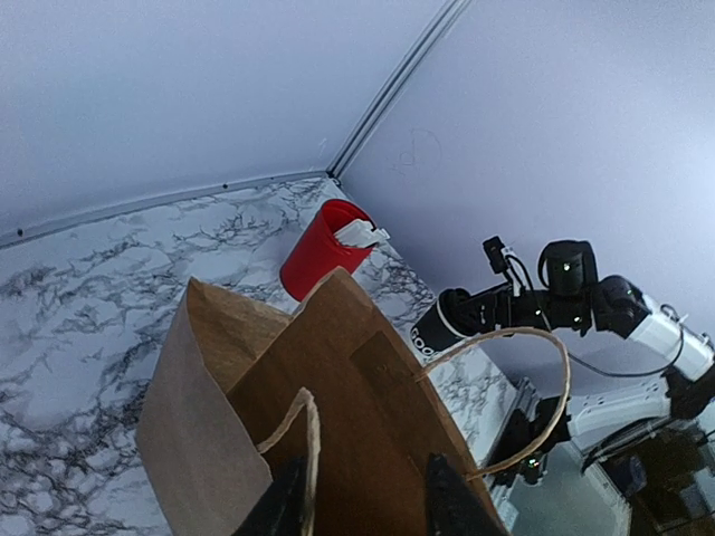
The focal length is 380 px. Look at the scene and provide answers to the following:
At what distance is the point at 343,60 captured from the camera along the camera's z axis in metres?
0.65

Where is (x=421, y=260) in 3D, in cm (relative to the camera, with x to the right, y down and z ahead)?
(14.3, -3.7, 93.2)

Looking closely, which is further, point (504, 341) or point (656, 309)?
point (504, 341)

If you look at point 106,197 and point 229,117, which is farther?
point 229,117

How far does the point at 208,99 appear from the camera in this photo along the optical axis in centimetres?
51.9

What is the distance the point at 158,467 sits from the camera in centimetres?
27.6

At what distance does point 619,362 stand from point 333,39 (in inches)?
34.90

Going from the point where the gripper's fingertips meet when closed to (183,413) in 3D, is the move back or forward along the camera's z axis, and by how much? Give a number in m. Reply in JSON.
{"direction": "forward", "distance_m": 0.095}

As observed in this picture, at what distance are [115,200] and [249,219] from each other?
0.830 ft

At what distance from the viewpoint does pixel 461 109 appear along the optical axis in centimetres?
76.4

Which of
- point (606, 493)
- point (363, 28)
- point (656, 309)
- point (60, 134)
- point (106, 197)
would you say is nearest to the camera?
point (60, 134)

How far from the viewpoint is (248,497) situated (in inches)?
5.48

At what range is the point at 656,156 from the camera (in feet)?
1.82

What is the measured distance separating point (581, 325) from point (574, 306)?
3.1 centimetres

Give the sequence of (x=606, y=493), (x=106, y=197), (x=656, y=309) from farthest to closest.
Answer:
(x=606, y=493), (x=106, y=197), (x=656, y=309)

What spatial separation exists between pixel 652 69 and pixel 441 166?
0.52 metres

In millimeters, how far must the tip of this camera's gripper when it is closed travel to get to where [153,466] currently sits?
312

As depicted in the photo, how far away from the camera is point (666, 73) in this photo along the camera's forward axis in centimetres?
49.1

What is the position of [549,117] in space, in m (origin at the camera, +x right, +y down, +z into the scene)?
(0.377, -0.322, 0.662)

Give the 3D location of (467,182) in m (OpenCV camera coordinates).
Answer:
(0.231, -0.208, 0.808)

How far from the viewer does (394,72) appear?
2.605ft

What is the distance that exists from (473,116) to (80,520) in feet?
3.10

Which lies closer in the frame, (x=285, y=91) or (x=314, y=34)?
(x=314, y=34)

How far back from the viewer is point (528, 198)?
737 millimetres

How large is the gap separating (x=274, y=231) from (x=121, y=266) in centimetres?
29.9

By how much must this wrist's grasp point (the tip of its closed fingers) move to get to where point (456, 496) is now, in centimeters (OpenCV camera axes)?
(1.9, -0.6, -2.3)

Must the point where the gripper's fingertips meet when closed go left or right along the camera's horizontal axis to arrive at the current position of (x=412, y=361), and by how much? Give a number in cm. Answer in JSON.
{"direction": "right", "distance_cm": 3.0}
